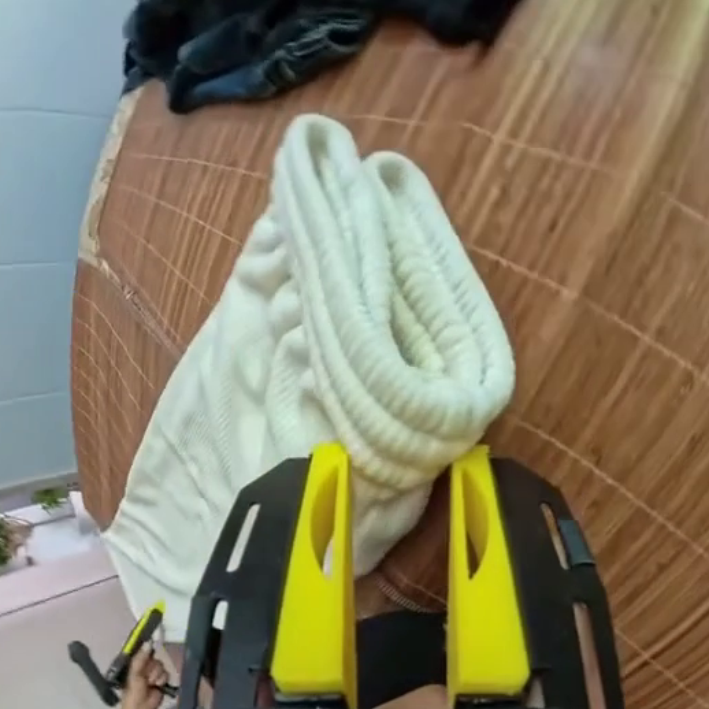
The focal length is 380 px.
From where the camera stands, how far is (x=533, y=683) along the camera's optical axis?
4.3 cm

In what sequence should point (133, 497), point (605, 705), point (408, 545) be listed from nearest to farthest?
point (605, 705) → point (408, 545) → point (133, 497)

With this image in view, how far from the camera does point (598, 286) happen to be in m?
0.151

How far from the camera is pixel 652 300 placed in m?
0.136

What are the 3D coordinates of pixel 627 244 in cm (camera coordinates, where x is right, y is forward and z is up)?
(11.6, 14.3, 5.7)

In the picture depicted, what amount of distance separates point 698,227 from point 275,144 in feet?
0.985

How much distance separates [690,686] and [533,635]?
0.194 m

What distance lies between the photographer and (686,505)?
0.119 m

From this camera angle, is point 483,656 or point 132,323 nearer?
point 483,656

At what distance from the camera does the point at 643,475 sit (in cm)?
13.4

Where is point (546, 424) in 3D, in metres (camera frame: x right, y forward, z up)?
(0.091, 0.165, -0.030)

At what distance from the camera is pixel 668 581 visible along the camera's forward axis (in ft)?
0.389

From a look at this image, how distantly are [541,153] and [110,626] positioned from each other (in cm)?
245.6

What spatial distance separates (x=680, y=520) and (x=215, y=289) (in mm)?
385

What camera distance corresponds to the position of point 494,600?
59 millimetres

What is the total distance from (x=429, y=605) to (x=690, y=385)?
19.6 cm

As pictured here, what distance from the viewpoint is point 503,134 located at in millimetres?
180

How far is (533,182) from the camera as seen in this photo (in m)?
0.170

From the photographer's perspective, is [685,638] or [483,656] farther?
[685,638]

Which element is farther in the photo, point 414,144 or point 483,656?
point 414,144

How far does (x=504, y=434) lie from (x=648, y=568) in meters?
0.101

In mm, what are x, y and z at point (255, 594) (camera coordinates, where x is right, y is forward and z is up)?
(-22, 66, -47)

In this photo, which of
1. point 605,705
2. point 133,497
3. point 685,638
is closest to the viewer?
point 605,705
